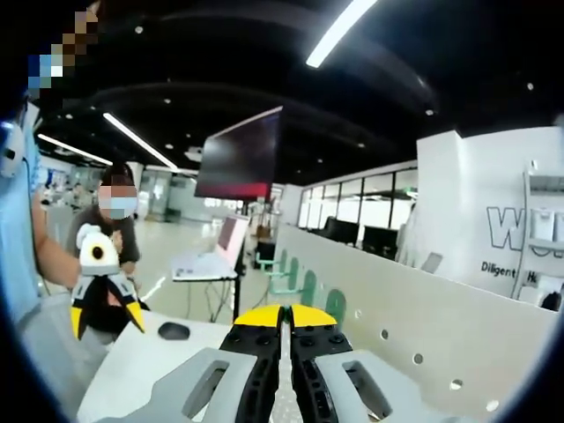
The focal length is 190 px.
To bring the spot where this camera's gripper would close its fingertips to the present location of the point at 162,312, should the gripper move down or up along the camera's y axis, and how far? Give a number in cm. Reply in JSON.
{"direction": "down", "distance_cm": 93.7}

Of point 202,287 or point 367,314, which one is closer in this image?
point 367,314

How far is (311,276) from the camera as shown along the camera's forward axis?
180 mm

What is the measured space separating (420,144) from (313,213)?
3.406 m

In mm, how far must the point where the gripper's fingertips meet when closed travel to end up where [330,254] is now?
45

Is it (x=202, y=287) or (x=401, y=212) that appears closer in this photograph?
(x=202, y=287)

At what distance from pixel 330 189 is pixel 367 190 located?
112.1 centimetres

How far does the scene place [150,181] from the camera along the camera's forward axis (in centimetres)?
436.3

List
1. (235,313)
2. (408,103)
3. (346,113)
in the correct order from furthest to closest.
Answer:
(346,113), (408,103), (235,313)

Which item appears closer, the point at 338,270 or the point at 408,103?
the point at 338,270

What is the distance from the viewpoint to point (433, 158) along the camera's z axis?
185.3cm

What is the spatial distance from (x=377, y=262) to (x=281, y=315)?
0.063 m

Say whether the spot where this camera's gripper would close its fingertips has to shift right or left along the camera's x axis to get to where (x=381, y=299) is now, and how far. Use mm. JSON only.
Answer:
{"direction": "right", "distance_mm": 43}

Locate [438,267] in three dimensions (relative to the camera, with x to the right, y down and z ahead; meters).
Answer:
(1.740, 0.557, 1.537)

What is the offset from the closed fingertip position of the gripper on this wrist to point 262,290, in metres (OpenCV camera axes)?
(-0.360, 1.048, 2.580)

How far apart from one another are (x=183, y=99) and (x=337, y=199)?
4240mm

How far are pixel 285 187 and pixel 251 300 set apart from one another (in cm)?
332.3

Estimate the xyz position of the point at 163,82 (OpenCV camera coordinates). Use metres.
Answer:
(-1.656, -1.857, 1.625)

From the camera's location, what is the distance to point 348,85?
1.694 meters

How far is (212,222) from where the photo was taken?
183.32 inches

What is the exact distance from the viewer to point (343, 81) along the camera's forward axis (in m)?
1.656

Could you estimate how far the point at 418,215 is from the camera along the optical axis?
2.041 meters

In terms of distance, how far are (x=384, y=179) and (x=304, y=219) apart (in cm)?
240.6

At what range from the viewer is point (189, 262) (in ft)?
2.530

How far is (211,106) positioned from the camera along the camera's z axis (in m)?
2.357

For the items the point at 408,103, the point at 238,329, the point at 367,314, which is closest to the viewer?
the point at 238,329

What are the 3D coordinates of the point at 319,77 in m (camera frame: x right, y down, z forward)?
(0.395, -1.618, 1.666)
